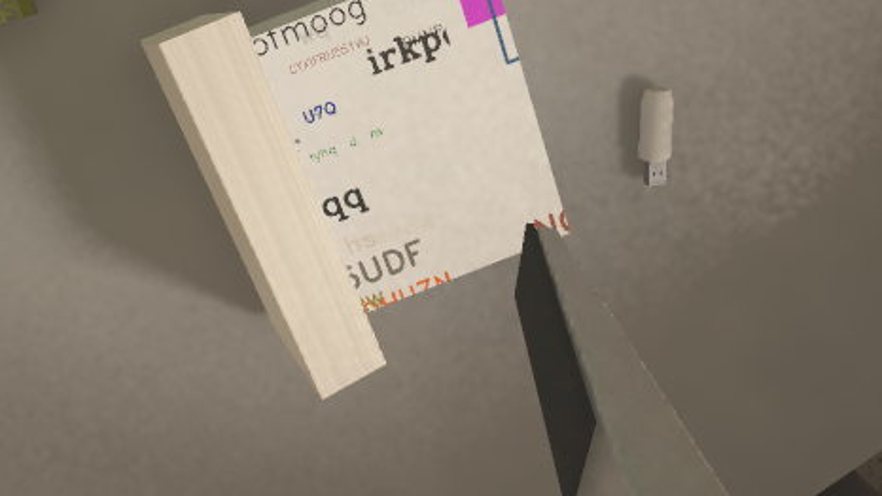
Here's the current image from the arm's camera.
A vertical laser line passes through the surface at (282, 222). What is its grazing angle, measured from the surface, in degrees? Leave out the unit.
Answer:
75
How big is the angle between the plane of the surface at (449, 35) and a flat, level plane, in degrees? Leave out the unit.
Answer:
0
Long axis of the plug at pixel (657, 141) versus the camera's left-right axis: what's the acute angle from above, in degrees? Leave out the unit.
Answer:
88
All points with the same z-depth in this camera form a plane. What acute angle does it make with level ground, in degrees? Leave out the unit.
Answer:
25
